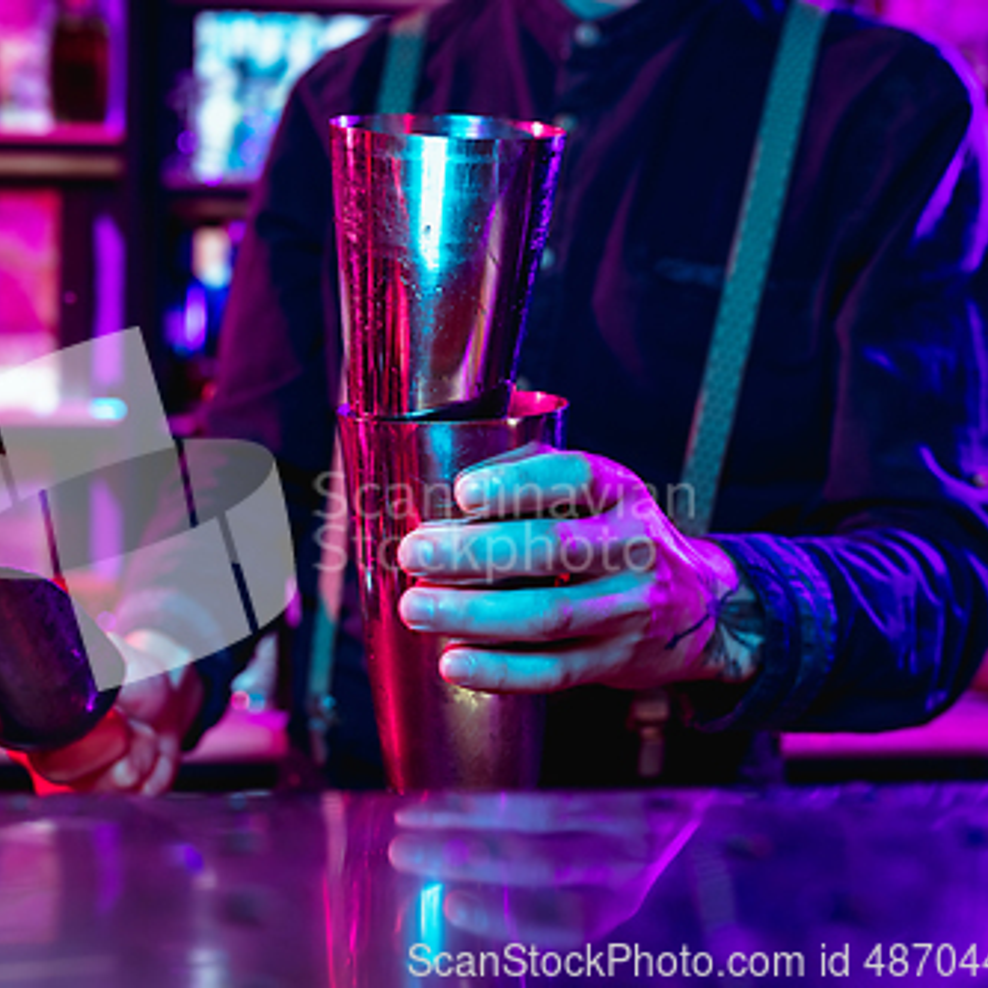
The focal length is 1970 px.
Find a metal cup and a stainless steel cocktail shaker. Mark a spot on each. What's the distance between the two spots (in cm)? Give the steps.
Metal cup: pixel (407, 657), depth: about 79.9 cm
Stainless steel cocktail shaker: pixel (434, 396), depth: about 77.8 cm
Offset across the image: about 10.5 cm
Depth offset = 79.9 - 77.8 = 2.1 cm
Straight-line distance = sqrt(offset across the image^2 + depth offset^2) = sqrt(10.5^2 + 2.1^2) = 10.7 cm
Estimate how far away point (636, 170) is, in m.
1.343
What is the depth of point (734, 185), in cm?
133.6
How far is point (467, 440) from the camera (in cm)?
76.0
